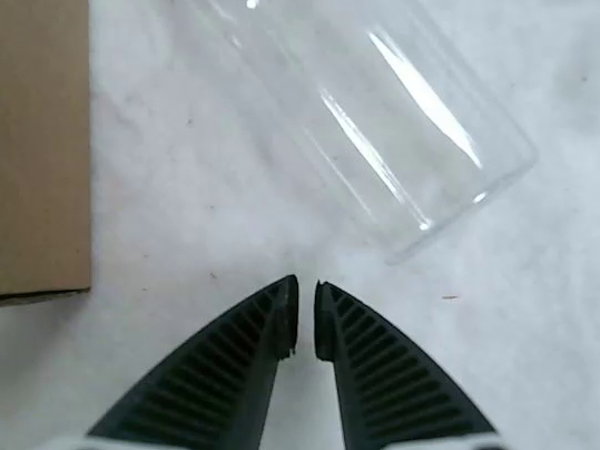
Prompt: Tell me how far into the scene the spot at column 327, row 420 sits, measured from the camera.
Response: 16 centimeters

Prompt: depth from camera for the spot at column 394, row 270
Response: 16 centimeters

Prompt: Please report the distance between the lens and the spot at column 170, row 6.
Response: 17 centimeters

